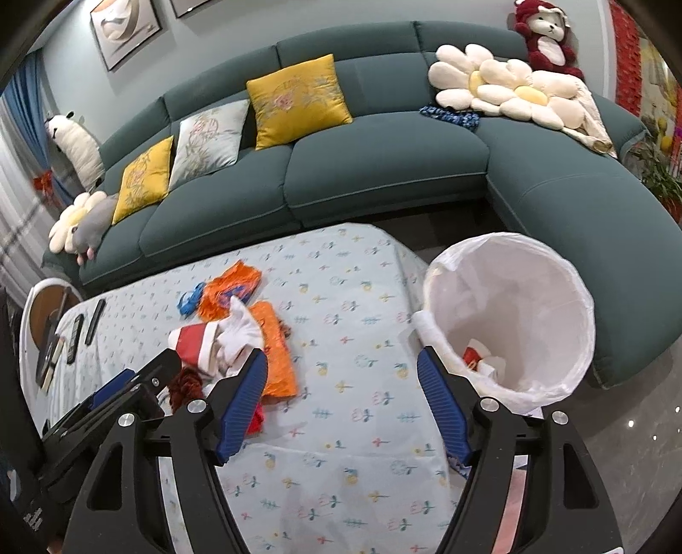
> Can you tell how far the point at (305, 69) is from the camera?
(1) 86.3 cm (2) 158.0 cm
(1)
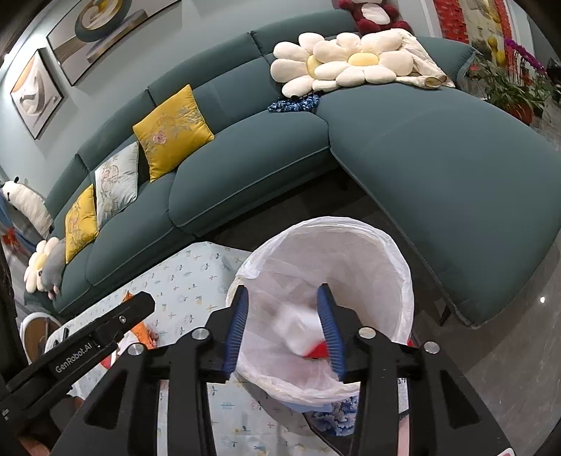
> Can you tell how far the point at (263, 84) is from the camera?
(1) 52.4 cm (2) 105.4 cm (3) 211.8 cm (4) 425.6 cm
(2)
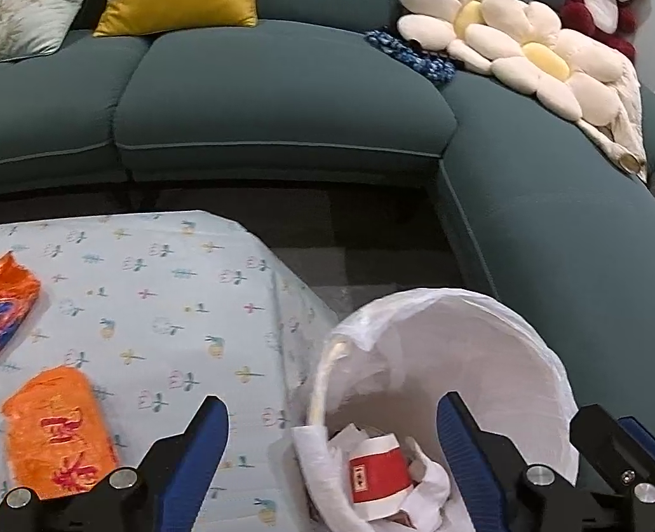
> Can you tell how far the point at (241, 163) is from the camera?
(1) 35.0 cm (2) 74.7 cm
(2)
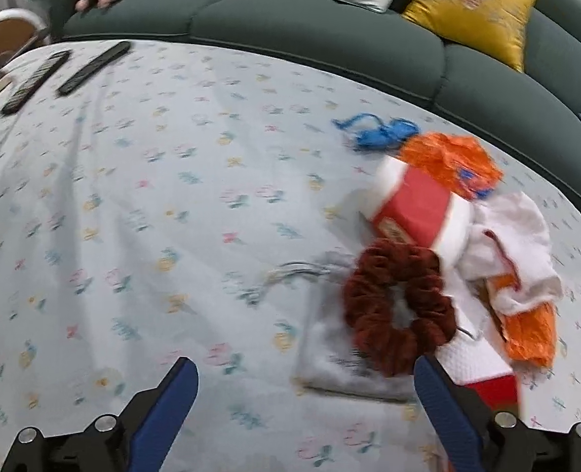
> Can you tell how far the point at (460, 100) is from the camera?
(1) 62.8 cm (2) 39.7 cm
(1)
